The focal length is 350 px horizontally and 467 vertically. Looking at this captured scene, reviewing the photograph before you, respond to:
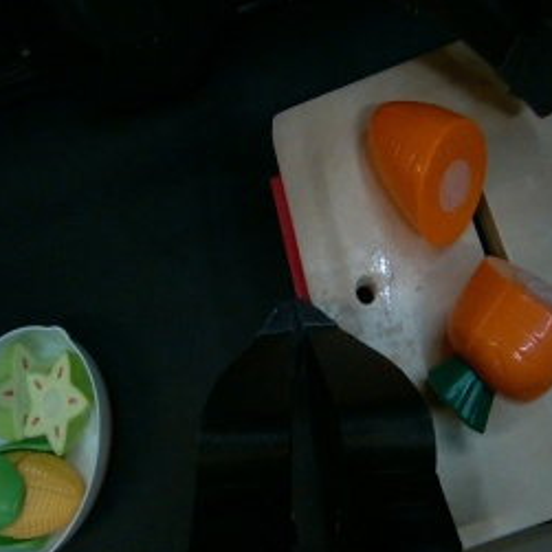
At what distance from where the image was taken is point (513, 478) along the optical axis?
12.0cm

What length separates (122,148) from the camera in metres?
0.290

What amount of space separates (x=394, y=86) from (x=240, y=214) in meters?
0.142

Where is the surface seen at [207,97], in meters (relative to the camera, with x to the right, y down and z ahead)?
(-0.057, -0.112, 0.289)

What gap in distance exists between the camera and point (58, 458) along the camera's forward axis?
23.1 centimetres

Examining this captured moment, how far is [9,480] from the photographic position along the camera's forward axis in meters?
0.213

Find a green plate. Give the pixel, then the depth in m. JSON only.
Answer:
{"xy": [100, 438], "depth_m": 0.220}

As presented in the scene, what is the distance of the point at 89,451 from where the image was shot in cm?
23.4

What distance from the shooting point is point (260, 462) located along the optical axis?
7.1cm

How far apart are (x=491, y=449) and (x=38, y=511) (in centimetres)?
25.1

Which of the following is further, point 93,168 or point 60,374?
point 93,168

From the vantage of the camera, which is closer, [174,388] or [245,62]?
[174,388]

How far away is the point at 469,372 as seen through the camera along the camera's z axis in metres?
0.111

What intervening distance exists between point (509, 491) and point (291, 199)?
11.4cm

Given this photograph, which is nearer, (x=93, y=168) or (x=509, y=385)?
(x=509, y=385)

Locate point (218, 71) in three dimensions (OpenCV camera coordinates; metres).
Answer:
(-0.049, -0.131, 0.293)

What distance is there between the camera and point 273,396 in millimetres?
80

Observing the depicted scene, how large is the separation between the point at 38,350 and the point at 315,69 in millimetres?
261
